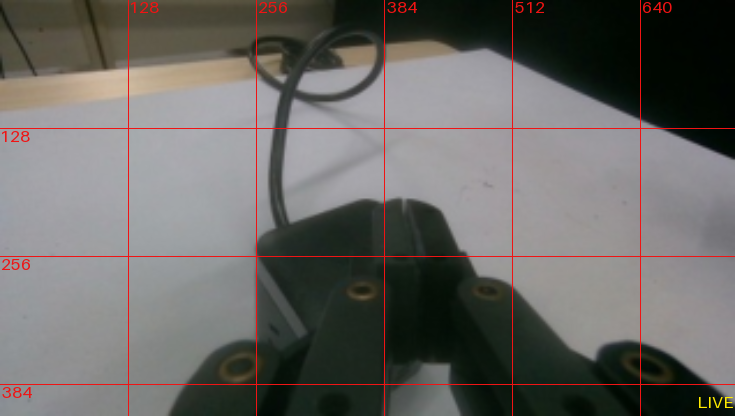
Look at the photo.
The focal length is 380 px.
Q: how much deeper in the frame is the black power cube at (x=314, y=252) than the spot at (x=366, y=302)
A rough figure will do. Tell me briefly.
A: Something like 6 centimetres.
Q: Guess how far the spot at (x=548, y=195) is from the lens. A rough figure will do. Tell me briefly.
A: About 30 centimetres.
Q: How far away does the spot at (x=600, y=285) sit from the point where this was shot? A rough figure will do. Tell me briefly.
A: Roughly 24 centimetres.
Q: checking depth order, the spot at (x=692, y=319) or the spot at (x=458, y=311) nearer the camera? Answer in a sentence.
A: Pretty sure it's the spot at (x=458, y=311).
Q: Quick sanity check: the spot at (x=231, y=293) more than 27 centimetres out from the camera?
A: No
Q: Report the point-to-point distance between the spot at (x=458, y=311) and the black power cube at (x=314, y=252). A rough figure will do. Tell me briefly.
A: roughly 7 centimetres
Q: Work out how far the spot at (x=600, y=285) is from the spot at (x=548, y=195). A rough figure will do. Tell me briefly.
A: roughly 9 centimetres
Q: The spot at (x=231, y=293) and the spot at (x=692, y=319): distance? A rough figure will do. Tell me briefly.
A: approx 27 centimetres
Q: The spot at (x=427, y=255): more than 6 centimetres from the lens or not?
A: Yes
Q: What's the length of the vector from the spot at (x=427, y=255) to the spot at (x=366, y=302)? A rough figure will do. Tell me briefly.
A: ~2 centimetres
